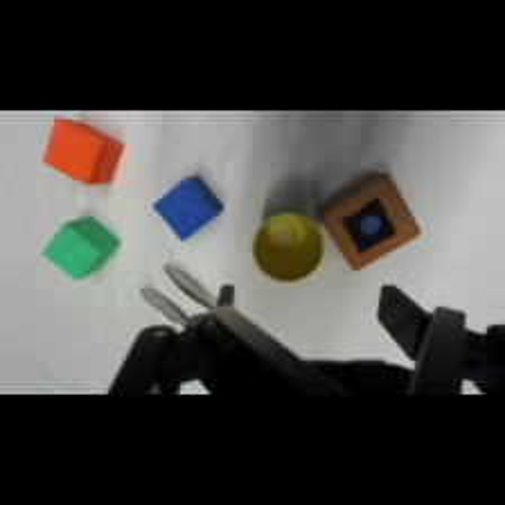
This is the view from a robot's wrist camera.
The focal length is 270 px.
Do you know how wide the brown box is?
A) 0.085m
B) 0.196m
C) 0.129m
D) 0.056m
A)
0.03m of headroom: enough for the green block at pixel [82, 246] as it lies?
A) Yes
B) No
B)
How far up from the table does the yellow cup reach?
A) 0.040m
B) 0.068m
B)
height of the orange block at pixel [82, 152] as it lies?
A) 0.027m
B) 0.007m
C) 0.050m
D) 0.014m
C)
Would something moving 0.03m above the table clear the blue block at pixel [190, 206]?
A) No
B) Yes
A)
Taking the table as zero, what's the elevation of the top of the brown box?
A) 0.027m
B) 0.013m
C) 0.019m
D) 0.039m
D)
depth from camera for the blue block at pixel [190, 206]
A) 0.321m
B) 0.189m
A)
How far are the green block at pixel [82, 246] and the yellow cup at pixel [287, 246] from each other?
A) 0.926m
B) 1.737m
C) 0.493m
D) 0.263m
D)
